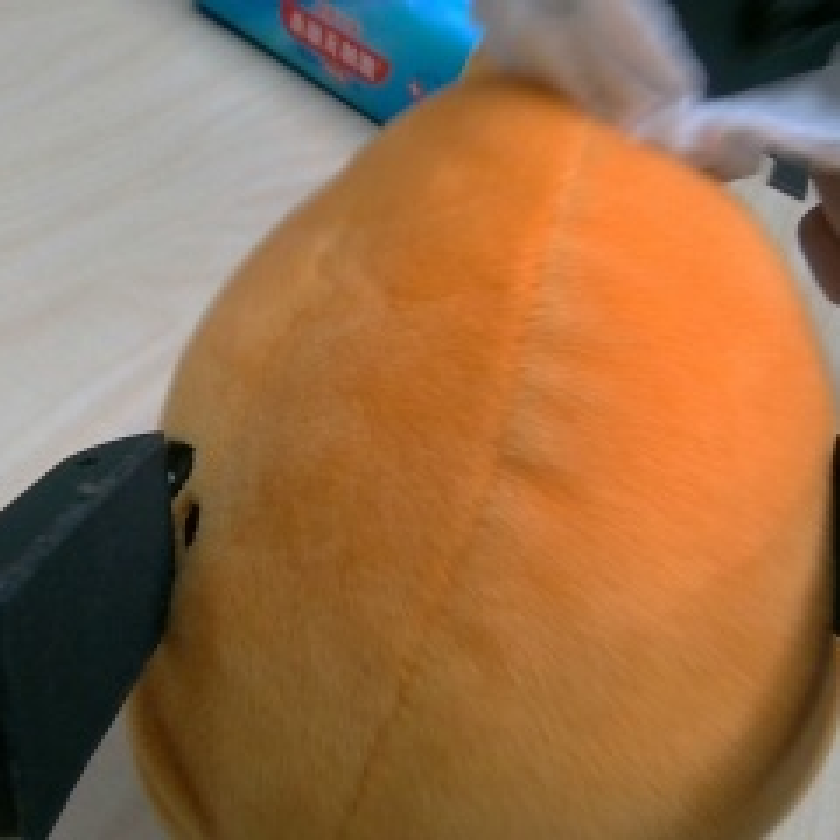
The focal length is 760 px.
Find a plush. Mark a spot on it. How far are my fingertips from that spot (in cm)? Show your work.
Where the fingertips would meet: at (491, 470), depth ≈ 11.4 cm
Plush: at (502, 645), depth ≈ 7.1 cm
Ahead = object depth - fingertip depth = 7.1 - 11.4 = -4.3 cm
Right of the fingertips ≈ -0.3 cm
Down from the fingertips ≈ 1.4 cm
Distance = √(ahead² + right² + down²) = √((-4.3)² + (-0.3)² + 1.4²) = 4.5 cm
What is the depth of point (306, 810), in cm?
7.4
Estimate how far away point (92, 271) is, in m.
0.225
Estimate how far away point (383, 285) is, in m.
0.096
